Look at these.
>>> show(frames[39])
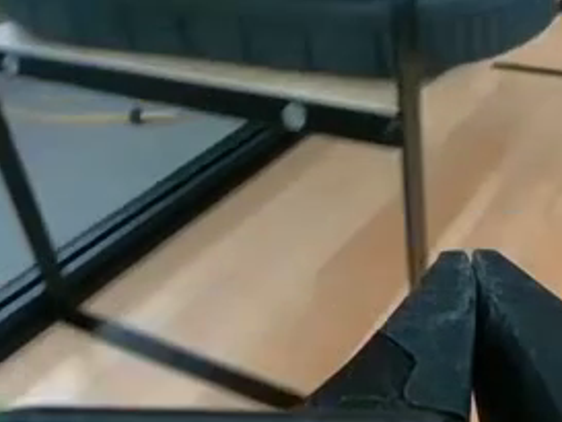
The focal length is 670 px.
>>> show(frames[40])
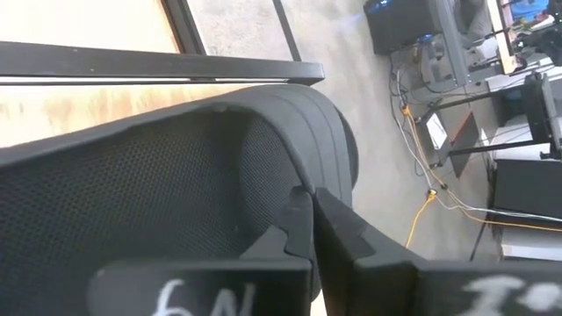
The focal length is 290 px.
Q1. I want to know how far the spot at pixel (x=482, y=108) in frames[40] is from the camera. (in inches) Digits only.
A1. 137.2

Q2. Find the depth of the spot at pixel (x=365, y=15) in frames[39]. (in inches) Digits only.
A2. 6.8

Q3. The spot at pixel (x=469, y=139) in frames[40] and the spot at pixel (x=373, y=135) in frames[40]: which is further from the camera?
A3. spot at pixel (x=469, y=139) in frames[40]

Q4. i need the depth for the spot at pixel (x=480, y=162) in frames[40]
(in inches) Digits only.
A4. 147.9

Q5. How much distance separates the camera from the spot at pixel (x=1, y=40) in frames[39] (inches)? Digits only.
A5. 10.7

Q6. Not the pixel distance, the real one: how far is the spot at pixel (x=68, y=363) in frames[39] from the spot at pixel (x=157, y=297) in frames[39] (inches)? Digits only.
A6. 2.0

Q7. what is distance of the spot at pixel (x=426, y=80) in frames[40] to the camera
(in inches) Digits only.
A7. 97.1

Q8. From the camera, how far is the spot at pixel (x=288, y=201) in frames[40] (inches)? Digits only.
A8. 3.7

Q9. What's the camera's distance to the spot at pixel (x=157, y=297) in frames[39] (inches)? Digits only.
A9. 14.3

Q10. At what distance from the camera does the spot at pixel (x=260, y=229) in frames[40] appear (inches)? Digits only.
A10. 6.4

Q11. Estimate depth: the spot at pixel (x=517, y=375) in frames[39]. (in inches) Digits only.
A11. 2.8

